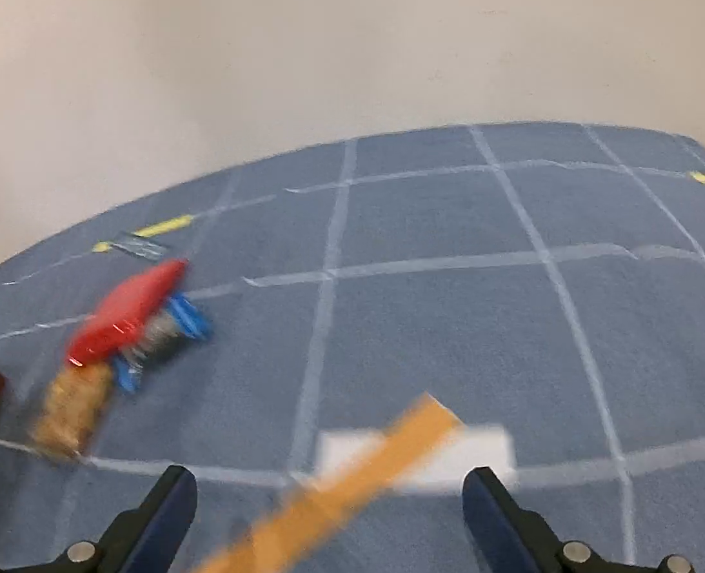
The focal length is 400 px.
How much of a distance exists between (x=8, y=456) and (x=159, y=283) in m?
0.167

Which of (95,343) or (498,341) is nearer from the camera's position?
(498,341)

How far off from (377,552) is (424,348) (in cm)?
9.1

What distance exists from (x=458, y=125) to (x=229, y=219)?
0.828 feet

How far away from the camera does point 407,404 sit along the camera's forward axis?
0.154m

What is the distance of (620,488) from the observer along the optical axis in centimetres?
10.4

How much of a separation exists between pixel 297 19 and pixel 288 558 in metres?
0.427

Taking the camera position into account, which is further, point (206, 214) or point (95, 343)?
point (206, 214)

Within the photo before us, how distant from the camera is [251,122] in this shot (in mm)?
408

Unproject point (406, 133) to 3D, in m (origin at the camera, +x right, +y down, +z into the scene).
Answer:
(0.058, -0.163, 0.396)

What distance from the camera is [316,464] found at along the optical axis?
14.1 centimetres

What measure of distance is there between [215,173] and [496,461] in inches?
16.98

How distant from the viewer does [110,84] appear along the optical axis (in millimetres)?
369

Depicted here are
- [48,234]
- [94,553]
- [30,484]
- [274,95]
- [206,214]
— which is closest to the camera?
[94,553]

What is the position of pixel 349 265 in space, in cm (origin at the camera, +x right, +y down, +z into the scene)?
(-0.1, -1.3, 23.6)

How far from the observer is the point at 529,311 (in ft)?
0.585

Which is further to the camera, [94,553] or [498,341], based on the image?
[498,341]

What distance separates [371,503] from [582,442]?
0.273ft

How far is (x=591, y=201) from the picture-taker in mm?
244

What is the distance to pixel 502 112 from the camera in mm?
371

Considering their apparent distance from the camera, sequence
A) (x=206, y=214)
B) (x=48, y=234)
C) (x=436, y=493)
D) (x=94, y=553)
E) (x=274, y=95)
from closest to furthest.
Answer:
(x=94, y=553)
(x=436, y=493)
(x=206, y=214)
(x=274, y=95)
(x=48, y=234)

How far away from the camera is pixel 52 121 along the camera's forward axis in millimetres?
393

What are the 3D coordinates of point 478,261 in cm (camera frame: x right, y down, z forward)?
(7.0, -1.6, 21.4)
